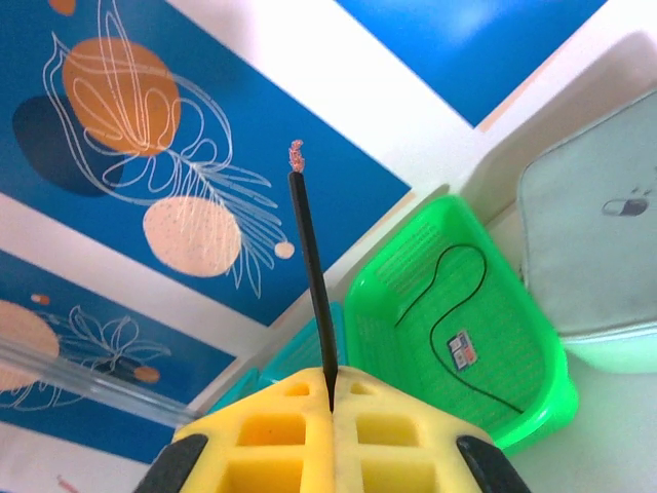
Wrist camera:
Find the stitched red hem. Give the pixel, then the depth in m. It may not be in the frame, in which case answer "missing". missing
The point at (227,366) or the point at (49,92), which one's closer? the point at (49,92)
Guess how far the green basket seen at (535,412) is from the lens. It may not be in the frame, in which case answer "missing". about 0.330 m
